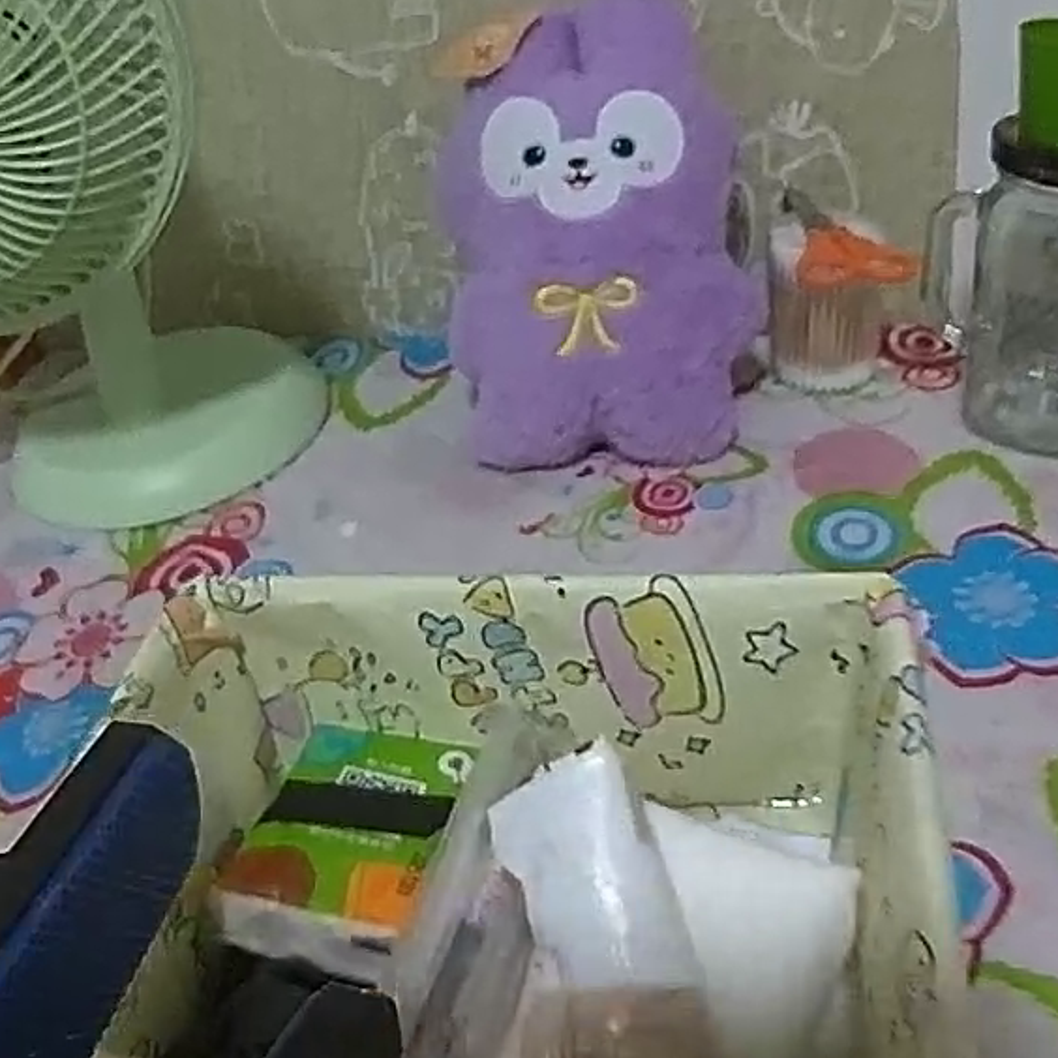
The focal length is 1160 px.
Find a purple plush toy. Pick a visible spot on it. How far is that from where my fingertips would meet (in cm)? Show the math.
Where the fingertips would meet: pixel (666, 730), depth ≈ 12.9 cm
Purple plush toy: pixel (608, 306), depth ≈ 48.8 cm
Ahead = object depth - fingertip depth = 48.8 - 12.9 = 35.9 cm
Right of the fingertips ≈ -2.2 cm
Down from the fingertips ≈ -8.1 cm
Straight-line distance = √(ahead² + right² + down²) = √(35.9² + (-2.2)² + (-8.1)²) = 36.9 cm
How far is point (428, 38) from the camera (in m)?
0.564
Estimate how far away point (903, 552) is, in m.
0.448
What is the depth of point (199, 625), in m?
0.294
